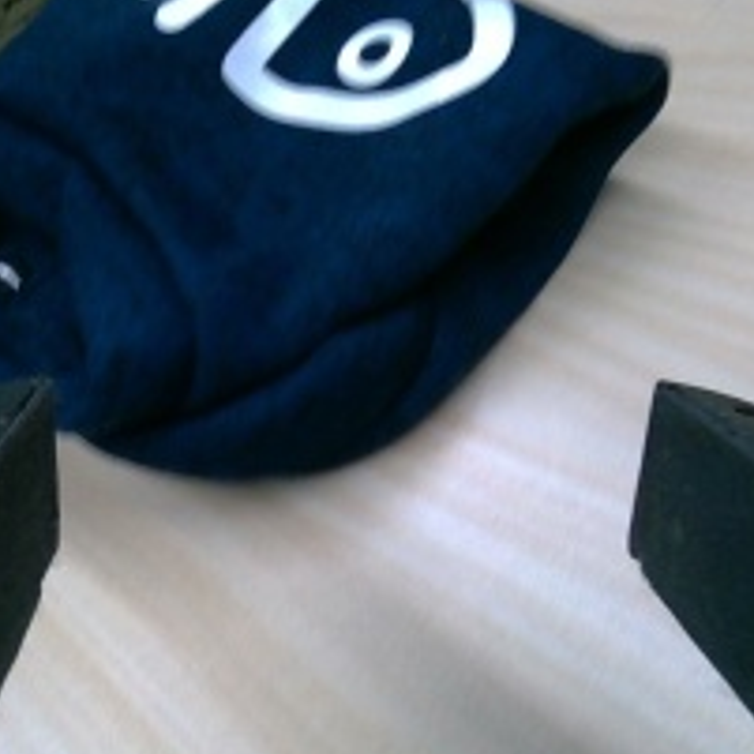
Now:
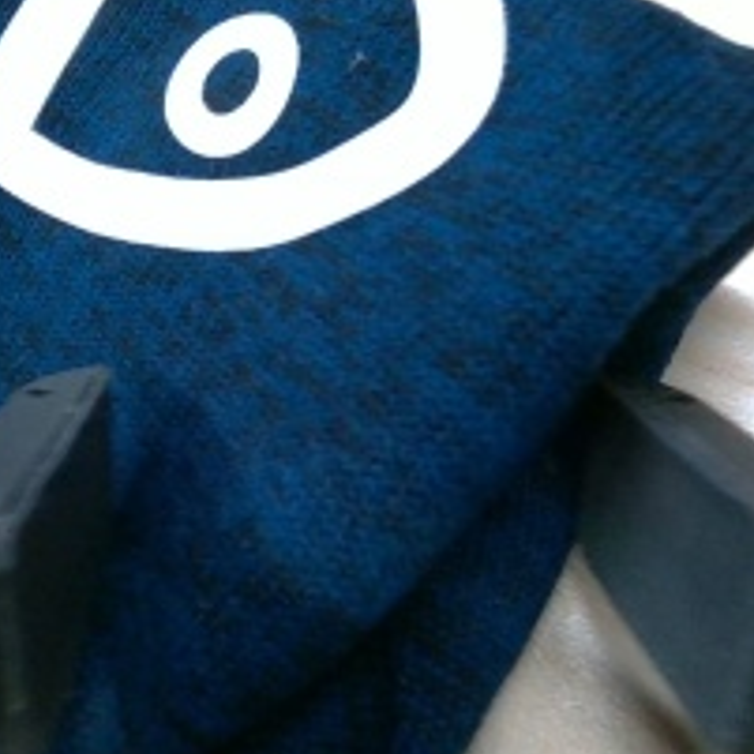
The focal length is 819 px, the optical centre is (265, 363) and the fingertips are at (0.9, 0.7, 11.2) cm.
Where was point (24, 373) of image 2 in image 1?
[241, 190]
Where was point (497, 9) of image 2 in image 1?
[511, 21]
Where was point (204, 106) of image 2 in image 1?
[360, 59]
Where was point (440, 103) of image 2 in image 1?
[483, 57]
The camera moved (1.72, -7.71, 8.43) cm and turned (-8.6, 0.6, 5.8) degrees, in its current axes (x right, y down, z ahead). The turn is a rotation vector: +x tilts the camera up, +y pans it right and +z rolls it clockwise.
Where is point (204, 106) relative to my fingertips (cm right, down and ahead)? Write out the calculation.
Same point in image 1: (360, 59)
Lens distortion: small
With the camera's turn undone = (360, 59) rotated by (8.6, -0.6, -5.8) degrees = (318, -98)
Parallax in y = -98 - 106 = -204 px
Pixels from centre = -98 - 363 = -461 px
Depth = (focal length * move down - pixels from centre * move ahead) / parallax = (819 * (-7.71) - (-461) * 8.43) / (-204) = (-6314.49 - (-3886.23)) / (-204) = -2428.26 / (-204) = 11.9 cm
Right of the camera = (x - centre x) * depth / focal length = (204 - 265) * 11.9 / 819 = -0.9 cm
Down from the camera = (y - centre y) * depth / focal length = (106 - 363) * 11.9 / 819 = -3.7 cm
From the fingertips = (right, down, depth) - fingertips = (-0.9, -3.7, 11.9) - (0.9, 0.7, 11.2) = (-1.8, -4.4, 0.7) cm
Between the fingers? no
